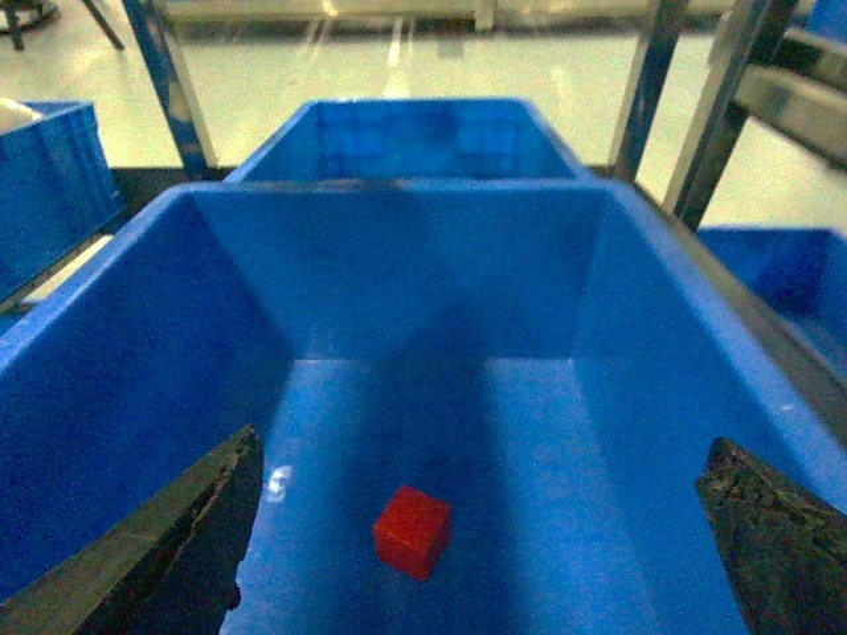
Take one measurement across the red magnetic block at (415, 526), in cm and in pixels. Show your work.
Actual span ≈ 4.7 cm
Endpoints: (394, 565), (431, 498)
Apparent span = √((431 - 394)² + (565 - 498)²) = 77 px
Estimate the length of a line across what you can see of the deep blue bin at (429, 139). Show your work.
Actual span ≈ 33.1 cm
Endpoints: (266, 142), (558, 138)
Apparent span = √((558 - 266)² + (142 - 138)²) = 292 px
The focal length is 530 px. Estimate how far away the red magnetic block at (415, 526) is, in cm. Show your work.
Depth = focal length · actual span / apparent span = 530 · 4.7 / 77 = 32.4 cm
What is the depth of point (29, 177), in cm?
66.1
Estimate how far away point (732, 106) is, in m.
0.70
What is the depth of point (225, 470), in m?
0.08
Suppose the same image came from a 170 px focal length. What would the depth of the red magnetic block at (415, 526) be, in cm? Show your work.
Depth = focal length · actual span / apparent span = 170 · 4.7 / 77 = 10.4 cm
